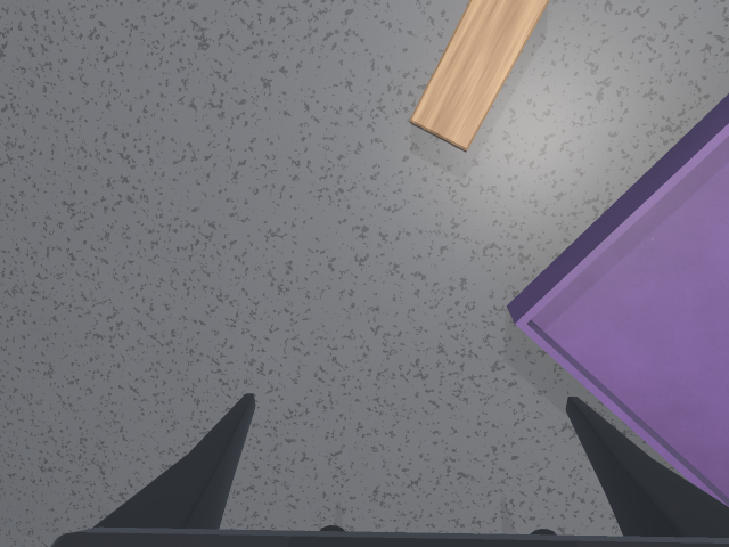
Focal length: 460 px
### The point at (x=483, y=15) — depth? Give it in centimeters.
roughly 21.1 centimeters

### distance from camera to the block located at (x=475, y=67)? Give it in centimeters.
roughly 21.6 centimeters

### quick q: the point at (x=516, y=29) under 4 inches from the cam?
no

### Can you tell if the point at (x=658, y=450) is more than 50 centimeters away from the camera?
no

